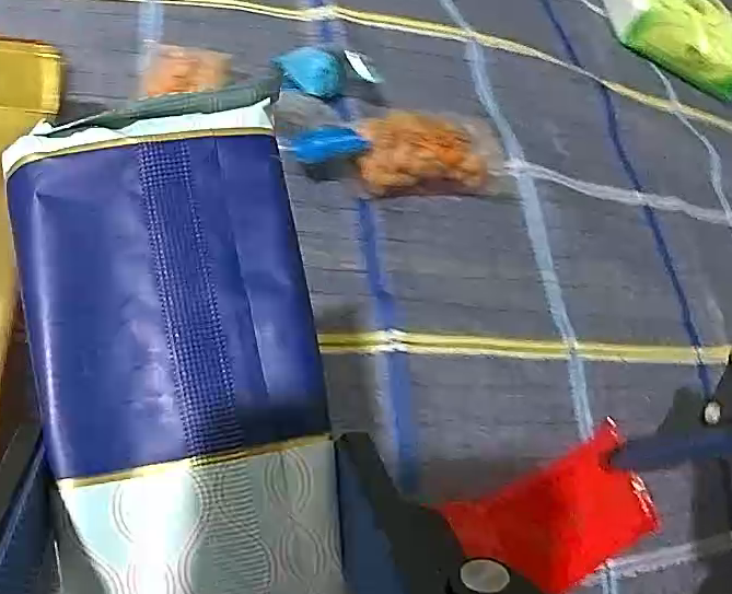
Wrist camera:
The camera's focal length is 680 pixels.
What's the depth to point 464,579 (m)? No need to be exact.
0.08 m.

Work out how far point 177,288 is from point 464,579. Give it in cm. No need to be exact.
7 cm.

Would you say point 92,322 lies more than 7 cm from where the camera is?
Yes.

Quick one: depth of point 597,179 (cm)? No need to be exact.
41 cm.

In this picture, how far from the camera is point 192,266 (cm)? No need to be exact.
12 cm.

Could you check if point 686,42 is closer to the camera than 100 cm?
Yes.

